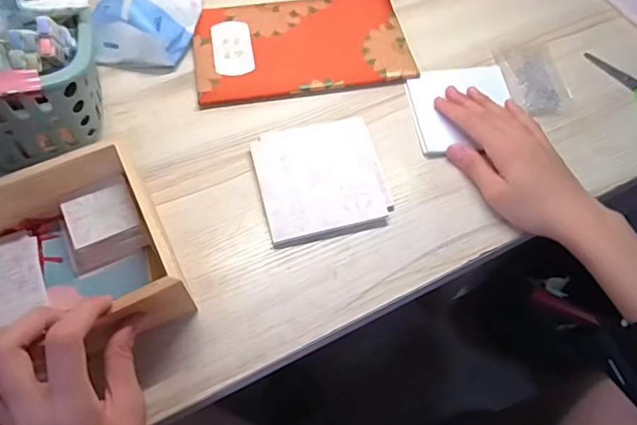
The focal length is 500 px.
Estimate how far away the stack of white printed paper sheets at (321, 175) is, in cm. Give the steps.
Edge pixels: (260, 194), (381, 166)
True size ≈ 10.9 cm
Size in the image = √((381 - 260)² + (194 - 166)²) = 124 px
Distance from the camera = focal length × true size / size in the image = 500 × 10.9 / 124 = 44.0 cm
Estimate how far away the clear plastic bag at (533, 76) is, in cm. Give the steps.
Edge pixels: (518, 45), (550, 115)
True size ≈ 7.9 cm
Size in the image = √((550 - 518)² + (115 - 45)²) = 77 px
Distance from the camera = focal length × true size / size in the image = 500 × 7.9 / 77 = 51.3 cm
